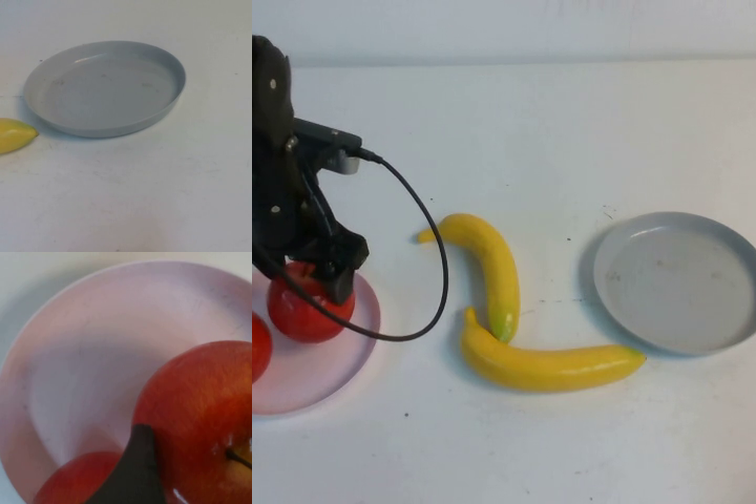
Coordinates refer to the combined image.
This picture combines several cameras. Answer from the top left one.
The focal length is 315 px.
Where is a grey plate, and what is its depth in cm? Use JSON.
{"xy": [105, 88], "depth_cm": 38.1}
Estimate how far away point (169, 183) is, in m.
0.277
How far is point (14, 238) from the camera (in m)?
0.240
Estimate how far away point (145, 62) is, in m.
0.422
